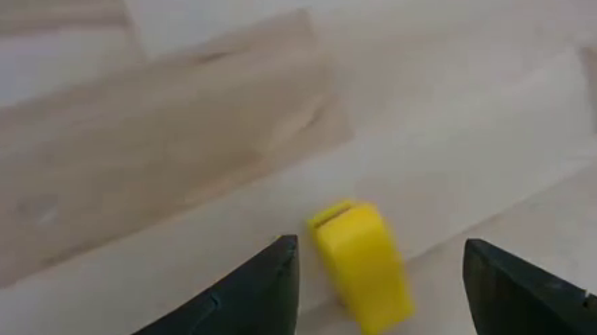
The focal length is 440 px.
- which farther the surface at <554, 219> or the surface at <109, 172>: The surface at <554, 219>.
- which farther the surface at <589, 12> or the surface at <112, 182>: The surface at <589, 12>.
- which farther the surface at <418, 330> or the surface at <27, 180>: The surface at <418, 330>.
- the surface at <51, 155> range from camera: 12.9cm.
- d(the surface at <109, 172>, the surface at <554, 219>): 15.7cm.
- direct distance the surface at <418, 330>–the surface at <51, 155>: 12.8cm.
